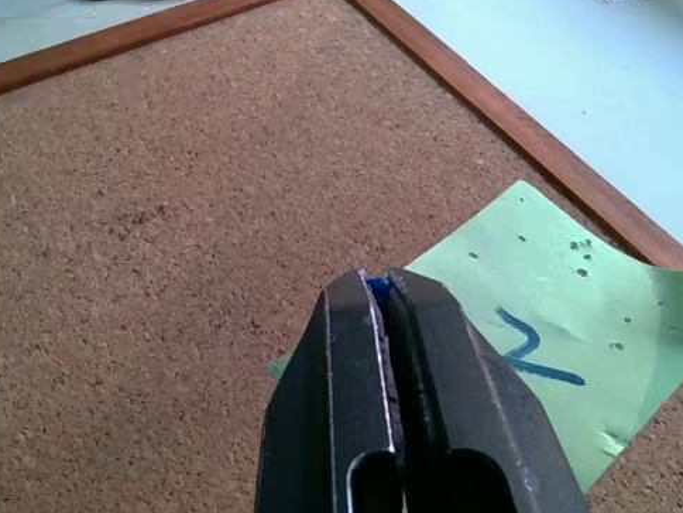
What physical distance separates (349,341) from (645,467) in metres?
0.150

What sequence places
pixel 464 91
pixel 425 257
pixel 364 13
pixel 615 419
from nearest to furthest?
pixel 615 419, pixel 425 257, pixel 464 91, pixel 364 13

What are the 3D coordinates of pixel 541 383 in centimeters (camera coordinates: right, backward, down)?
(6.7, -18.9, 4.3)

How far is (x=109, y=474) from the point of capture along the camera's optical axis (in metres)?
0.159

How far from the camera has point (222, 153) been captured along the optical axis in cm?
23.2

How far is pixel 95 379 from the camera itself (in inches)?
6.84

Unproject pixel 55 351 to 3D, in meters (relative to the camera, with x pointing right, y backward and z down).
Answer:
(-0.094, -0.177, 0.031)

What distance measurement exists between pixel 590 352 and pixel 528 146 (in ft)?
0.316

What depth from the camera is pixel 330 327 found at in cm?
7.5

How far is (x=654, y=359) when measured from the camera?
198mm

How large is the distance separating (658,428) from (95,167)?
0.743 feet

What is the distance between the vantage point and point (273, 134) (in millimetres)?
241

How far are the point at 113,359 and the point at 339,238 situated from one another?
3.62 inches

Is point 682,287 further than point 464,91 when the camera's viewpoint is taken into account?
No

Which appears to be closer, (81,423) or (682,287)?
(81,423)

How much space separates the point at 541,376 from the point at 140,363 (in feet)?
0.440

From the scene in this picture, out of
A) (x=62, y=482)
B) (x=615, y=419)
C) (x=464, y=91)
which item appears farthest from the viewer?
(x=464, y=91)

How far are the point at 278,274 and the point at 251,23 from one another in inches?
5.92

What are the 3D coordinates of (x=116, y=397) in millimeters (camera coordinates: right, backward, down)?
(-71, -171, 45)

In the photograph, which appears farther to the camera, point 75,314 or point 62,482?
point 75,314

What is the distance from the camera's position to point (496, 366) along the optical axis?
0.072 metres

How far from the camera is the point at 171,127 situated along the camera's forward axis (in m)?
0.238

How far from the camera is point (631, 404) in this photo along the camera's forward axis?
0.187 meters
